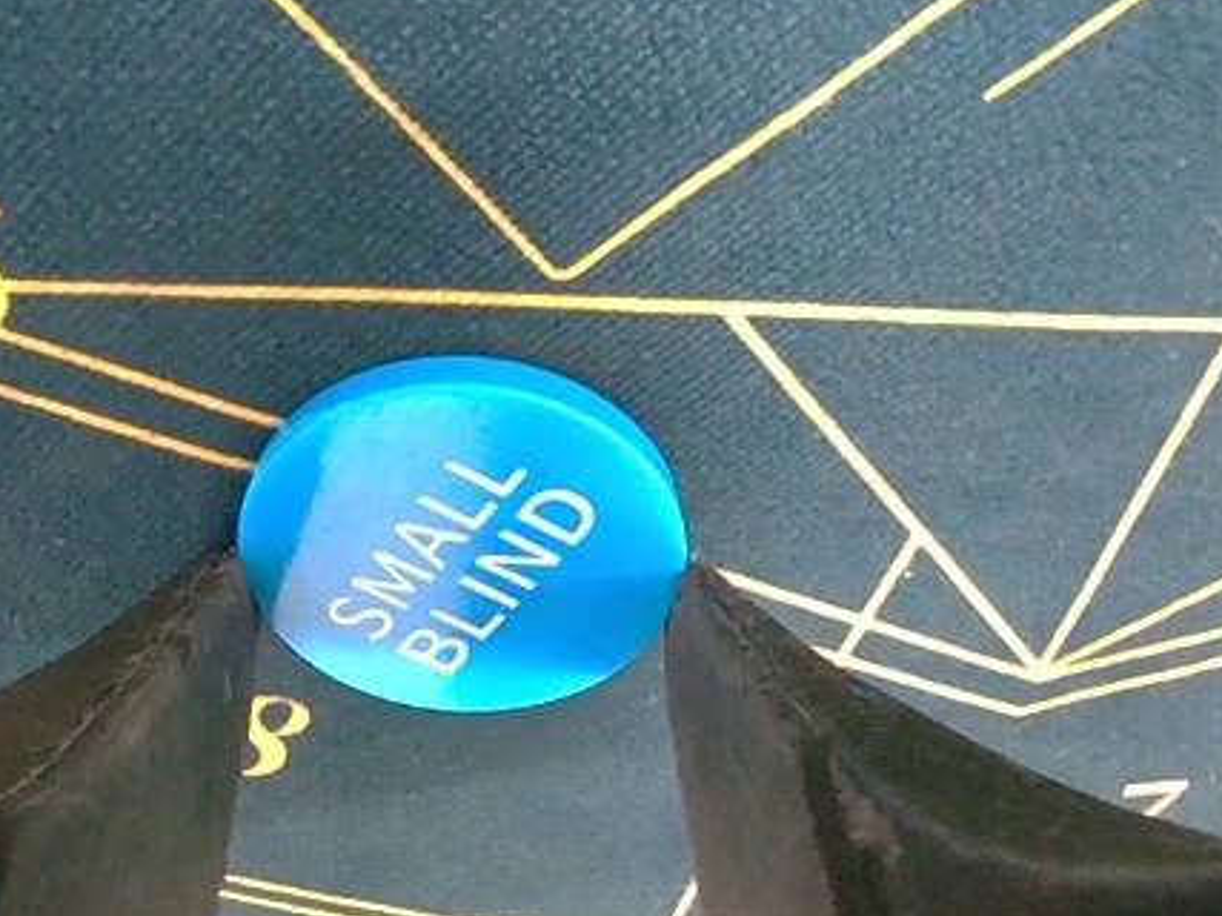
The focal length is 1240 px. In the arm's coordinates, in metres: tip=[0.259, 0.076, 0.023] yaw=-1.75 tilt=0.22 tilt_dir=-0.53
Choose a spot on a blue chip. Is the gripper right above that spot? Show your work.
Blue chip: at (459, 525)
Going straight down, the gripper lands at: (455, 582)
Error right in the picture ≈ 0.000 m
Error up in the picture ≈ 0.014 m
Picture right, in the arm's axes = (cos(yaw), sin(yaw)) = (cos(-1.75), sin(-1.75)) = (-0.178, -0.984)
Picture up, in the arm's axes = (-sin(yaw), cos(yaw)) = (0.984, -0.178)
Move = error right × picture right + error up × picture up = 0.000 × (-0.178, -0.984) + 0.014 × (0.984, -0.178) = (0.014, -0.002) m
Goal = tip + move = (0.259, 0.076) + (0.014, -0.002) = (0.273, 0.074) m
Distance to move = √(0.014² + (-0.002)²) = 0.014 m
Lined up (within 0.02 m)? 0.014 < 0.02, so yes
